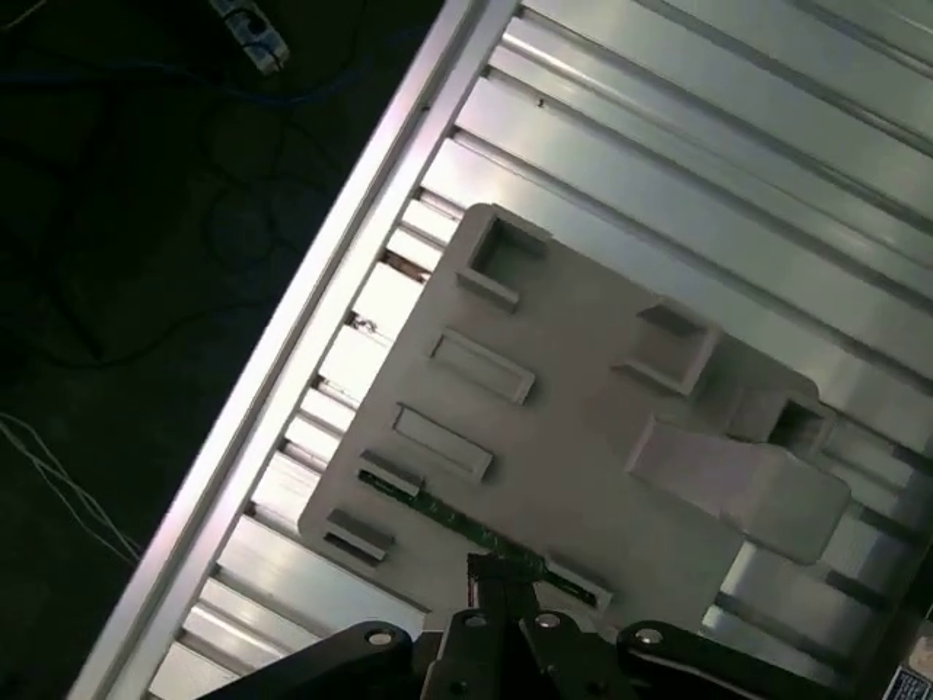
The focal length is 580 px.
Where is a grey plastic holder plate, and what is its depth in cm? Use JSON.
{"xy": [532, 365], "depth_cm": 31.3}
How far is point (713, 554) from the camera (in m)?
0.311
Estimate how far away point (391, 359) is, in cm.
31.3
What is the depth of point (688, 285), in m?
0.320
